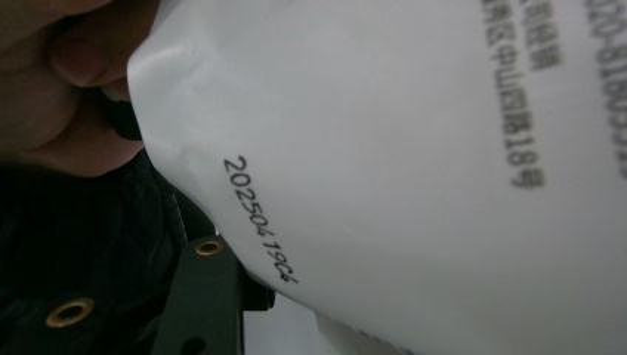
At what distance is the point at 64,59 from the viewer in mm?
90
